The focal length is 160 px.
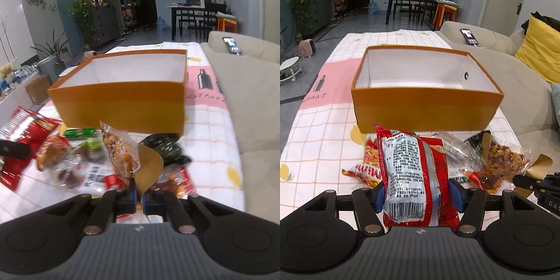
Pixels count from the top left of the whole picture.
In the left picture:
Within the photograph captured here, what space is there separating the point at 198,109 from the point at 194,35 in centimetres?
381.0

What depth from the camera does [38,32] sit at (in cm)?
154.8

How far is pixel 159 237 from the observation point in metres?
0.05

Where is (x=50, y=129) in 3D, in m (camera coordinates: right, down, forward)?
(-0.123, -0.015, 0.197)

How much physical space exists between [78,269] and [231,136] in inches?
13.17

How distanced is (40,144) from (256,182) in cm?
34.4

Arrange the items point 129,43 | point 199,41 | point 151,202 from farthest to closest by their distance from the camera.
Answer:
point 129,43 > point 199,41 > point 151,202

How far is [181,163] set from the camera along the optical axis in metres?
0.26

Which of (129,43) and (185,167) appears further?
(129,43)

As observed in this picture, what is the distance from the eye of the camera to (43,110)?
489mm

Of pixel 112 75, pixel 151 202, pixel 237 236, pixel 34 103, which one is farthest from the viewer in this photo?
pixel 34 103

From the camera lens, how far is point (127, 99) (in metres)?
0.28

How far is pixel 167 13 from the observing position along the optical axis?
3.61 metres

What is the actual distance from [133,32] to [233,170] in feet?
16.41

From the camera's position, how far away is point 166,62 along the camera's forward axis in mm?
402

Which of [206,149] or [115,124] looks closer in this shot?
[206,149]

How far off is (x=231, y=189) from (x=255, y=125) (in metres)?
0.20

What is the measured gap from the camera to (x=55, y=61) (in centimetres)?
151.7

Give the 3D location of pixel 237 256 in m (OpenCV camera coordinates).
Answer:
(0.032, 0.038, 0.035)

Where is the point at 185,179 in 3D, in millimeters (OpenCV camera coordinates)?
(70, 61, 239)

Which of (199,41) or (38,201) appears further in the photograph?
(199,41)

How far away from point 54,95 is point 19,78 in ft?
5.54

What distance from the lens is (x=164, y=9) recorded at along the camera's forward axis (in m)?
3.54
